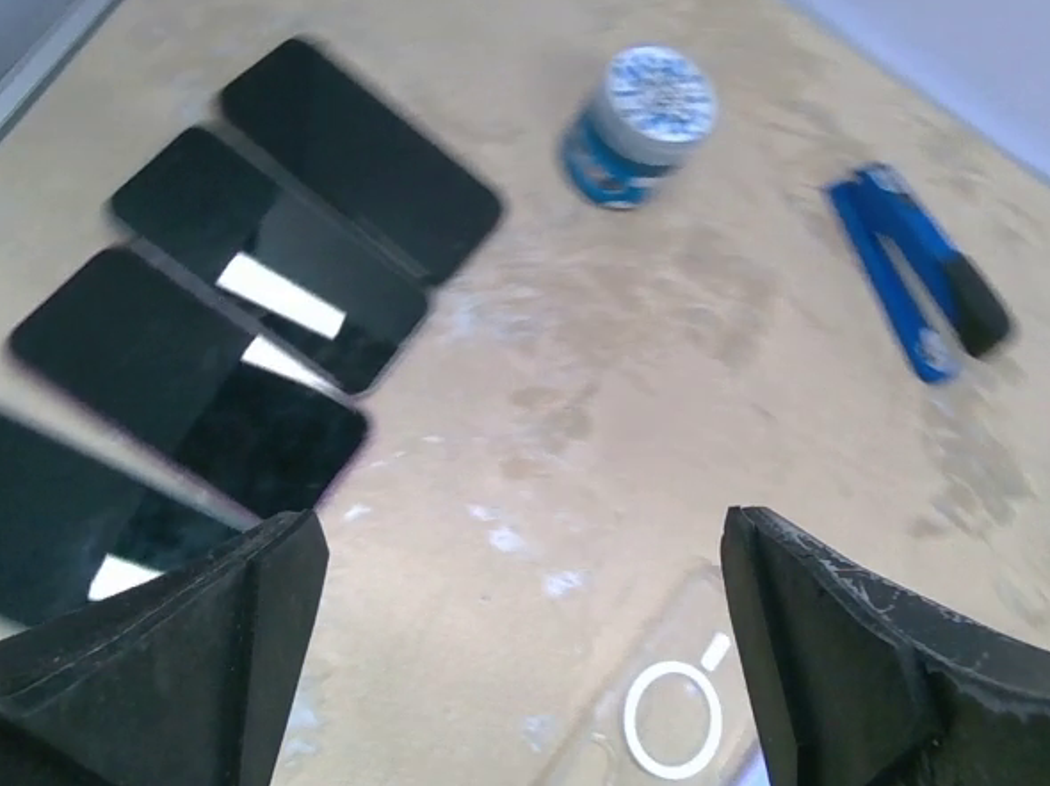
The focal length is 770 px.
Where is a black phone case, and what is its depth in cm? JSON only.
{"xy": [123, 338], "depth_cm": 33.1}
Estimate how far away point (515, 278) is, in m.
0.42
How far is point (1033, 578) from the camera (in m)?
0.50
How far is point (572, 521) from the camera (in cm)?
39.3
